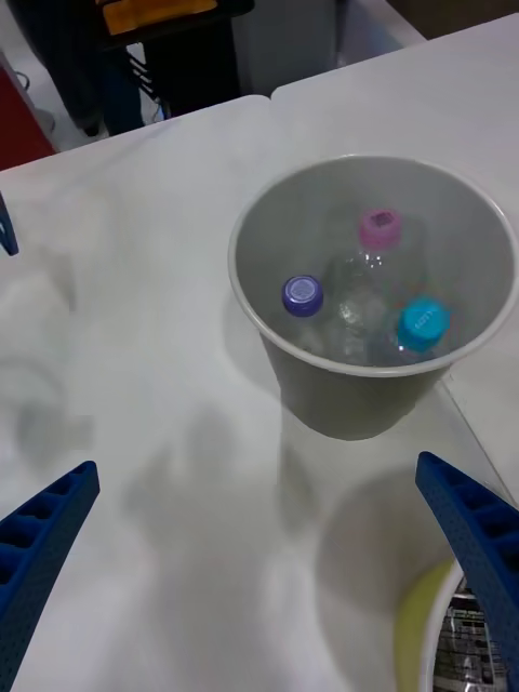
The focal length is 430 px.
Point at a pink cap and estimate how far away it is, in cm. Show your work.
Pixel: (377, 229)
Edge pixels: (360, 229), (400, 229)
Apparent size = 400 - 360 = 40 px
Real size: about 3.0 cm
Distance from the camera = focal length * real size / apparent size = 430 * 3.0 / 40 = 32.2 cm
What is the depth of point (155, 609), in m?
0.410
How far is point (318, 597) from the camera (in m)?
0.405
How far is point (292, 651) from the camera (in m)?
0.386
